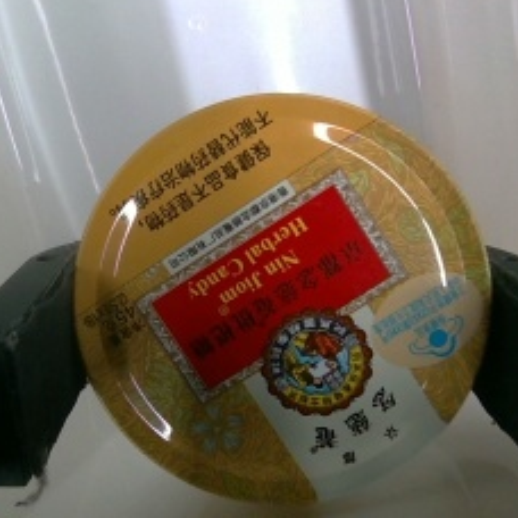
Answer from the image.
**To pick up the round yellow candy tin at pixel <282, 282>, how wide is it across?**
About 6.7 cm

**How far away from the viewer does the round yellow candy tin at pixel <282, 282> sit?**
About 7.9 cm

